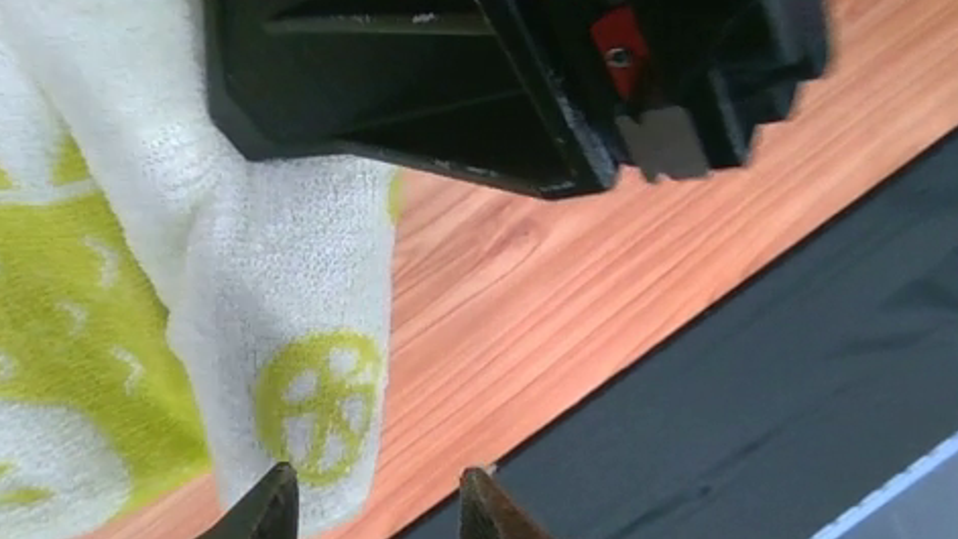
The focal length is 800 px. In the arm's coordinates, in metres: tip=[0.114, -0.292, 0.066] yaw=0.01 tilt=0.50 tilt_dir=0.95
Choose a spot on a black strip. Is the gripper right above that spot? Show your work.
Black strip: at (775, 395)
Where the gripper would land: (355, 448)
Gap right in the picture: about 0.151 m
Gap up in the picture: about -0.033 m (as if seen from straight overhead; perspective puts the point's pixel above the landing spot)
Picture right, in the arm's axes = (cos(yaw), sin(yaw)) = (cos(0.01), sin(0.01)) = (1.000, 0.010)
Picture up, in the arm's axes = (-sin(yaw), cos(yaw)) = (-0.010, 1.000)
Move = gap right * picture right + gap up * picture up = 0.151 * (1.000, 0.010) + (-0.033) * (-0.010, 1.000) = (0.151, -0.031) m
Goal = tip + move = (0.114, -0.292) + (0.151, -0.031) = (0.265, -0.323) m
Distance to move = sqrt(0.151^2 + (-0.031)^2) = 0.154 m
Lined up (within 0.02 m)? 0.154 >= 0.02, so no
